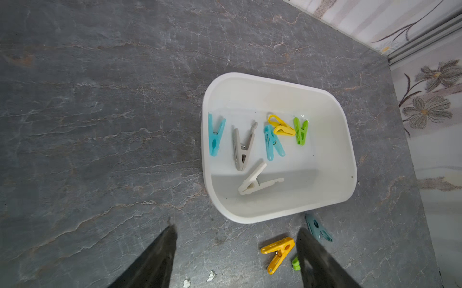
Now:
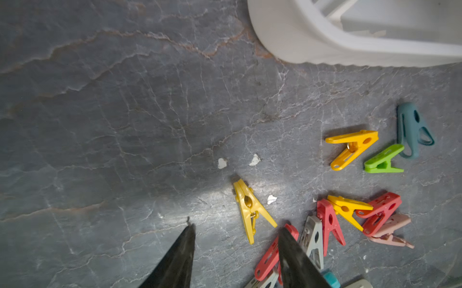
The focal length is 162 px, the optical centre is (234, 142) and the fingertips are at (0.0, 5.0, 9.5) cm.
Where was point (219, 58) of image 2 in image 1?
[186, 208]
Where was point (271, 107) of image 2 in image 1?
[221, 233]
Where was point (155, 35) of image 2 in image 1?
[147, 202]
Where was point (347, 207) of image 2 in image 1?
out of view
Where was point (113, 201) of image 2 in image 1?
out of view
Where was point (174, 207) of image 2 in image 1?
out of view
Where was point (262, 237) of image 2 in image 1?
out of view
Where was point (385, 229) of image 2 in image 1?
out of view
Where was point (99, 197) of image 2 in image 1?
out of view
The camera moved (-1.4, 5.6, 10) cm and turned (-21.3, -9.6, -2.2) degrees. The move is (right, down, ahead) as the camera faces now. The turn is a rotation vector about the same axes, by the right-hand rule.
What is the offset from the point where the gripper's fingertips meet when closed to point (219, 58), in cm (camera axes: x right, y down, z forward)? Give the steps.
Same point in image 1: (186, 208)
Lens distortion: small, but non-square pixels can throw off triangulation
Depth by eye ≈ 12.4 cm
Right of the camera ≈ -1.2 cm
Down from the camera ≈ -6.1 cm
From the fingertips = (right, down, depth) − fingertips = (-1.2, -6.1, 12.4) − (0.0, 5.0, 9.5) = (-1.2, -11.1, 2.9) cm
Between the fingers? no
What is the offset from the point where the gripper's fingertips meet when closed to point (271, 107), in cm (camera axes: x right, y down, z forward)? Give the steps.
Same point in image 1: (221, 233)
Lens distortion: small, but non-square pixels can throw off triangulation
Depth by eye ≈ 14.0 cm
Right of the camera = (x − centre x) × depth ÷ focal length = (271 − 234) × 14.0 ÷ 162 = 3.2 cm
Down from the camera = (y − centre y) × depth ÷ focal length = (107 − 142) × 14.0 ÷ 162 = -3.0 cm
From the fingertips = (right, down, depth) − fingertips = (3.2, -3.0, 14.0) − (0.0, 5.0, 9.5) = (3.2, -8.0, 4.5) cm
Between the fingers? no
